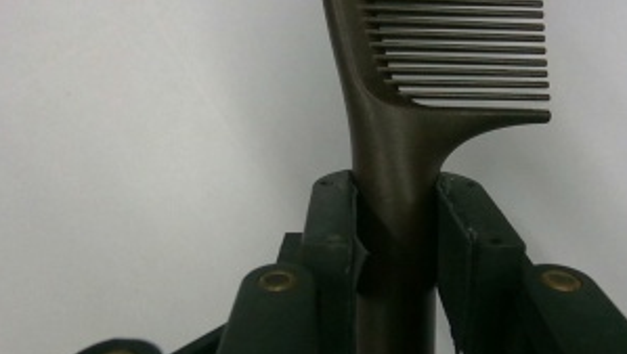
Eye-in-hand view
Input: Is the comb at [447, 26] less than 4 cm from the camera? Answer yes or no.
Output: No.
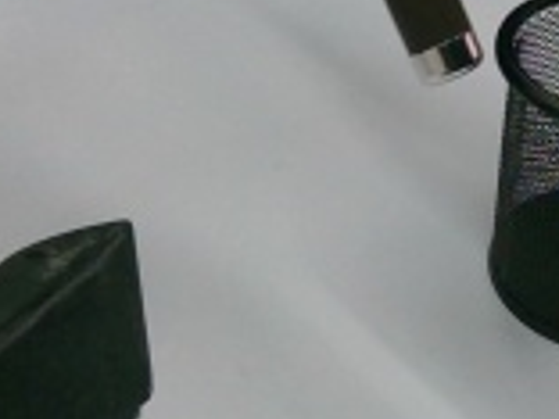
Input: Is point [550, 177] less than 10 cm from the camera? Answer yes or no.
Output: No.
